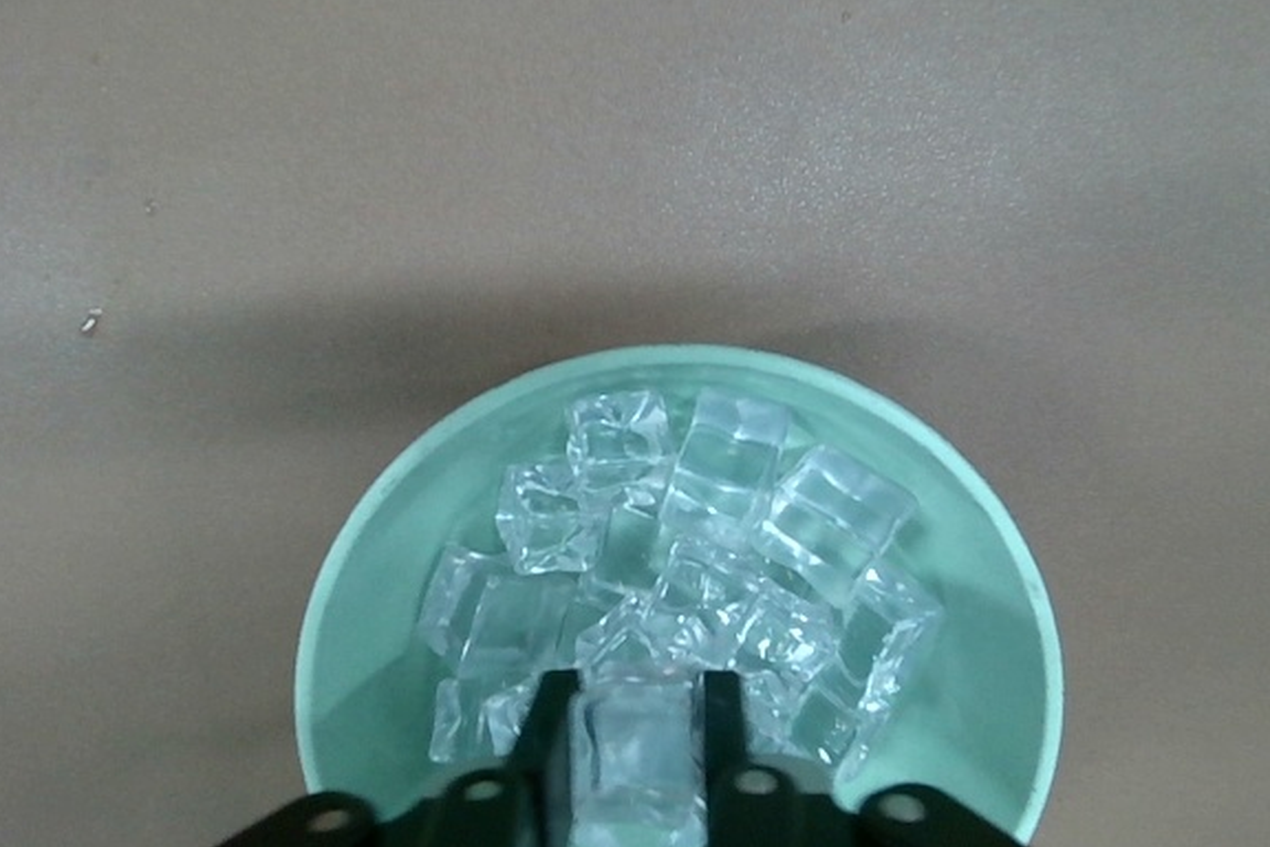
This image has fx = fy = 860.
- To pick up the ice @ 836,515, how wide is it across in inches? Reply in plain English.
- 1 inch, roughly.
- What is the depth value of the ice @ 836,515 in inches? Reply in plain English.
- I'd estimate 7 inches.
